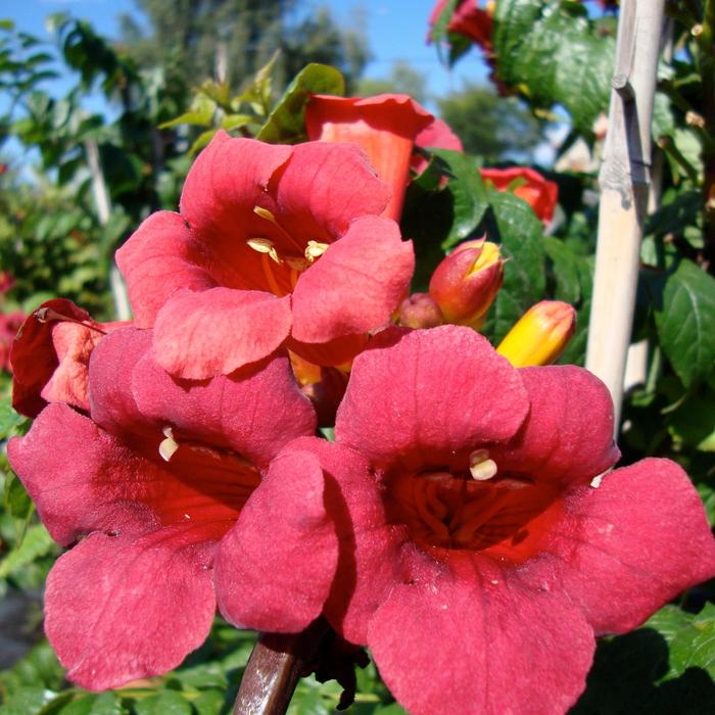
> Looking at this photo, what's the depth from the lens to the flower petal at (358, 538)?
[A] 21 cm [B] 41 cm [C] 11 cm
[A]
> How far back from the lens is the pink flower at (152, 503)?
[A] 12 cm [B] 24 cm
[B]
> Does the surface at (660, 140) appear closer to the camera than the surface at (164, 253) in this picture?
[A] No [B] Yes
[A]
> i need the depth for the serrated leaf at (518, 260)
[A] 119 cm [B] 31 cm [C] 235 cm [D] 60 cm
[B]
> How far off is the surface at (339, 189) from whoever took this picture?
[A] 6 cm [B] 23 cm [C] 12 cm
[B]
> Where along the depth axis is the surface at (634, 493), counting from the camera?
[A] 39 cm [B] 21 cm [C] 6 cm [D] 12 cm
[B]
